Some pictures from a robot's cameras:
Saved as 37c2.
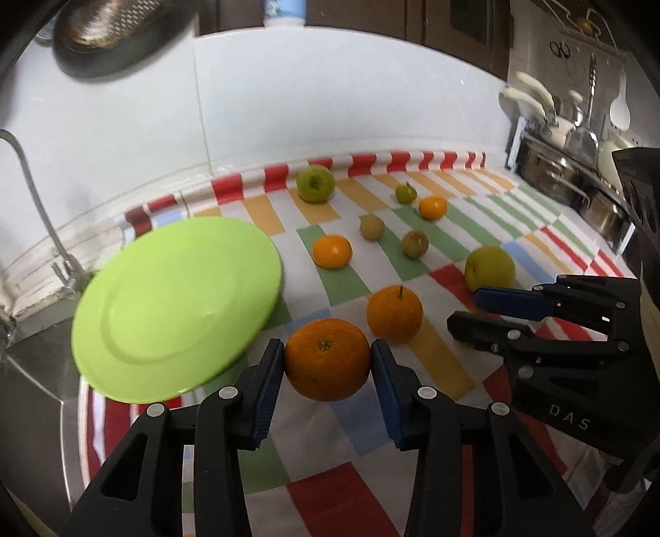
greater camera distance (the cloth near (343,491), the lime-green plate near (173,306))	the lime-green plate
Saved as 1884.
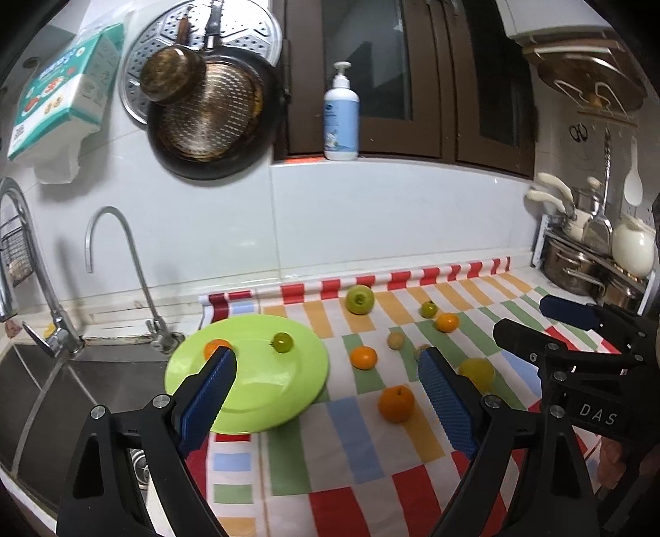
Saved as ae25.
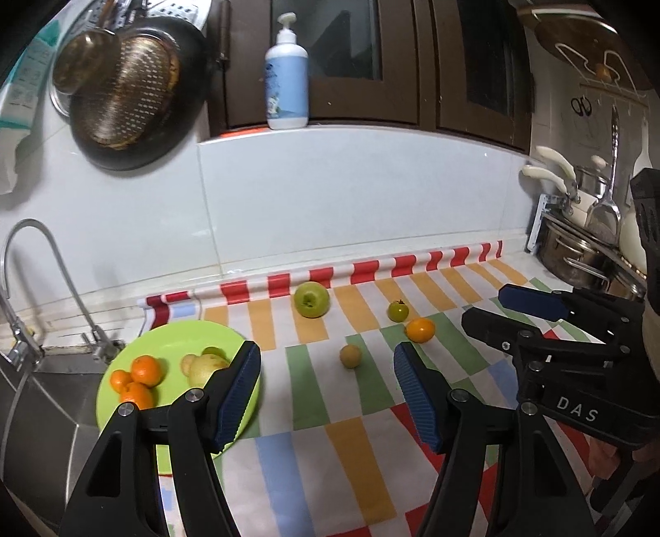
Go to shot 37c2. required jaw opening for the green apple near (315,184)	4.9 centimetres
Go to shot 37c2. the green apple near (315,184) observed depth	29.7 centimetres
